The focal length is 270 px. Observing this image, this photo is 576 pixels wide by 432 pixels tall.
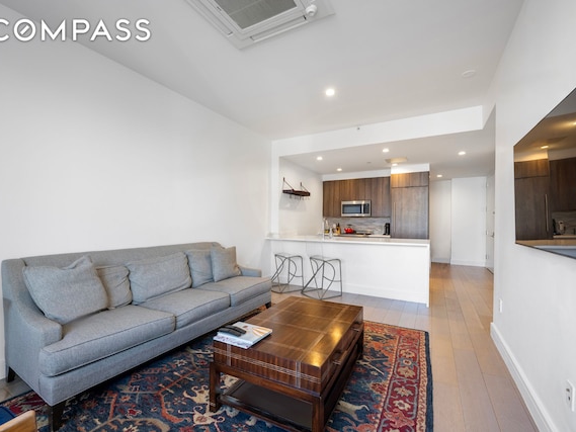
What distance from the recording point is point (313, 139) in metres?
4.86

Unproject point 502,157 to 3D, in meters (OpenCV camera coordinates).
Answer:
(1.97, -0.54, 2.41)

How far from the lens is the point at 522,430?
1.55 meters

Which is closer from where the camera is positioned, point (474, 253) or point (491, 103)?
point (491, 103)

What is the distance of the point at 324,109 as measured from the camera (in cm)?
379

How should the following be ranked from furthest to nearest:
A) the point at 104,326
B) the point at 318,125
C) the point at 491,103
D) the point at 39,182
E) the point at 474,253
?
the point at 474,253, the point at 318,125, the point at 491,103, the point at 39,182, the point at 104,326

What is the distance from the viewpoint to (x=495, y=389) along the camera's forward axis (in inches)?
75.9

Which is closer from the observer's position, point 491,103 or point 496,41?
point 496,41

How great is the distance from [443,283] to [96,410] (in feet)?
17.6

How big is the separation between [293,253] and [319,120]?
7.78 ft

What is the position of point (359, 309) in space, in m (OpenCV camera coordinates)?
(0.64, 0.82, 2.35)

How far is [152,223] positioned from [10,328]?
143cm

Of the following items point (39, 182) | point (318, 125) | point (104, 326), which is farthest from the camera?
point (318, 125)

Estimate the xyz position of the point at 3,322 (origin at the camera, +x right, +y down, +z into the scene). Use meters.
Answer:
(-2.18, 0.81, 2.10)

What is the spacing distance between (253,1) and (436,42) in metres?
1.62

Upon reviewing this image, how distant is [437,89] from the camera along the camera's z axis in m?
3.13

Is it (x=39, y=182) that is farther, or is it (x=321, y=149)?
(x=321, y=149)

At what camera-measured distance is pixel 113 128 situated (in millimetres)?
2786

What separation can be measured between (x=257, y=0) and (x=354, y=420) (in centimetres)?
286

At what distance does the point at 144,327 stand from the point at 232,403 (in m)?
0.88

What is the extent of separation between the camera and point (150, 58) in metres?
2.71

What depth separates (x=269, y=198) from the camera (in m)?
5.29

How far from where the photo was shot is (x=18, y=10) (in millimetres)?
2164
